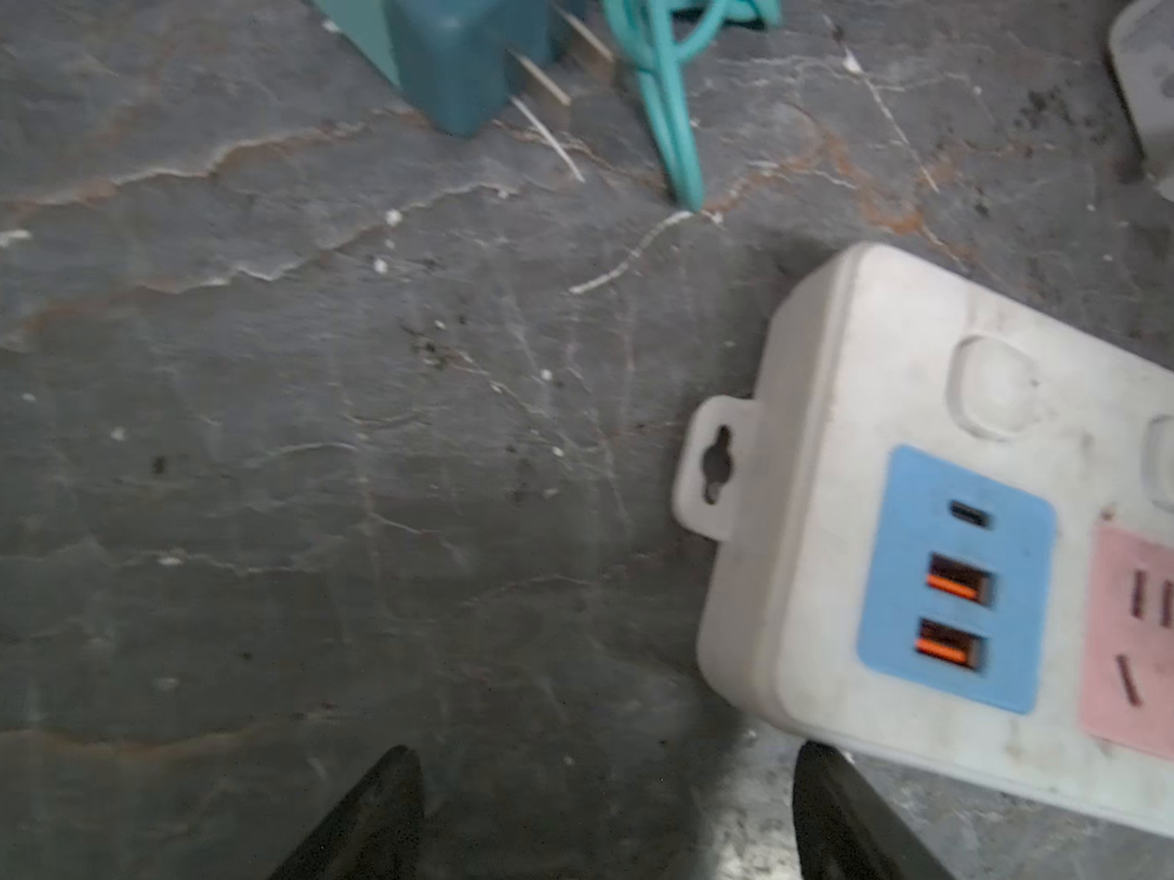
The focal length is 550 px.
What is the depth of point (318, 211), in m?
0.107
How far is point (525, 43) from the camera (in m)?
0.105
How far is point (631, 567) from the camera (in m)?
0.110
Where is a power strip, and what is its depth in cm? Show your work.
Location: (1058, 582)
Edge pixels: (1010, 790), (1130, 355)
Span in the image = sqrt((1130 - 1010)^2 + (790 - 355)^2) = 451 px
Physical span: about 7.7 cm
Depth = focal length * physical span / span in the image = 550 * 7.7 / 451 = 9.4 cm
